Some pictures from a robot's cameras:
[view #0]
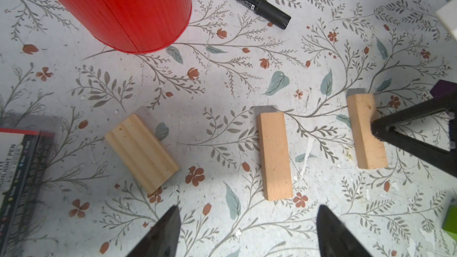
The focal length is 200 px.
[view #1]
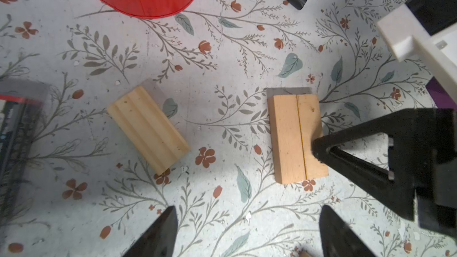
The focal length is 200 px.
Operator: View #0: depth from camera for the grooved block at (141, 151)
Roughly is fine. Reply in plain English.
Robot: It's roughly 6 inches from the lens.
